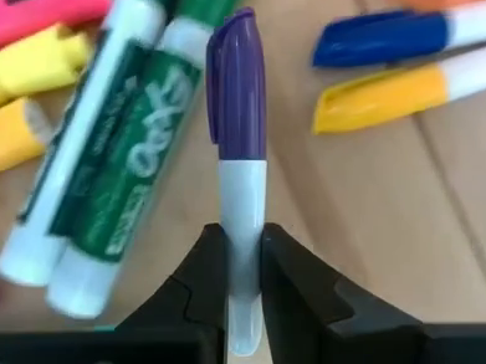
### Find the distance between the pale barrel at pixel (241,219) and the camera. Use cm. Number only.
9.9

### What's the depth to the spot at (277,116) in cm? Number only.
12.9

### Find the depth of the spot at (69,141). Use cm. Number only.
11.4

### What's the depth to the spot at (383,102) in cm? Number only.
11.9

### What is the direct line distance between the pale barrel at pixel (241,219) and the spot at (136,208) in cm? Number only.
3.4

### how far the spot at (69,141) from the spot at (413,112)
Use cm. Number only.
10.4

